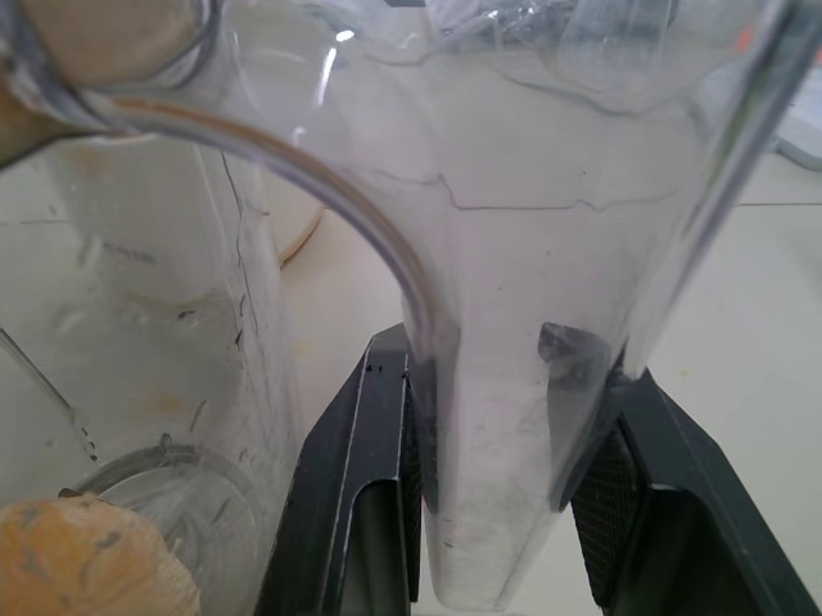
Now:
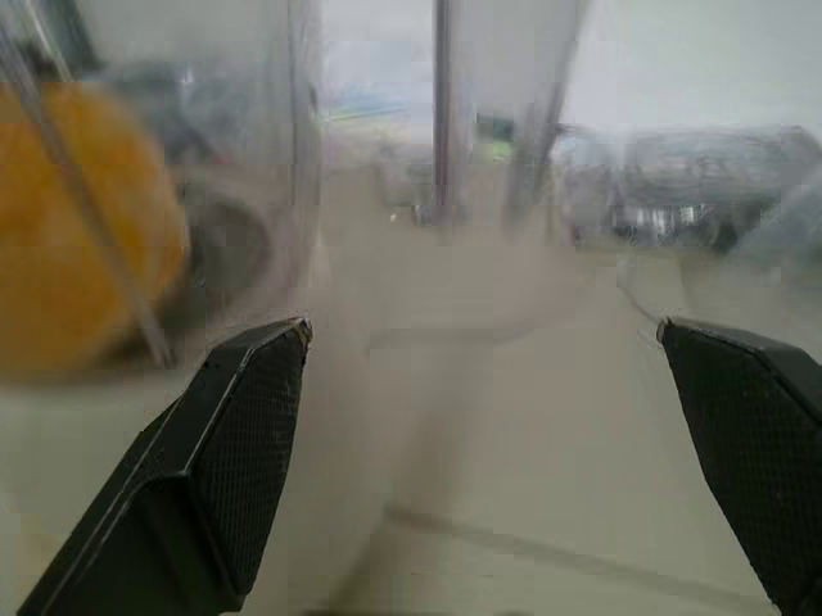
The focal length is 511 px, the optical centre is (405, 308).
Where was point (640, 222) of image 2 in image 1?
out of view
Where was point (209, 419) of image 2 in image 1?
on the gripper
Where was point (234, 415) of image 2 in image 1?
on the gripper
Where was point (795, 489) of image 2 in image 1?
on the gripper
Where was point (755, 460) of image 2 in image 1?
on the gripper
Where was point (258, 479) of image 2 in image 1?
on the gripper
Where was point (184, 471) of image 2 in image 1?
on the gripper
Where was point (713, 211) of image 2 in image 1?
out of view
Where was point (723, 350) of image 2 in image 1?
on the gripper
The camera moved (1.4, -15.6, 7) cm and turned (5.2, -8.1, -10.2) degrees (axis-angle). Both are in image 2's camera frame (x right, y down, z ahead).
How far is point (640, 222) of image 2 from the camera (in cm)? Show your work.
Match in image 1: out of view, so can't triangulate
Depth ≈ 41.2 cm
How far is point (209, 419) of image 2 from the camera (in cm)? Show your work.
Match in image 1: it moves with the camera, so can't triangulate
Depth ≈ 6.5 cm
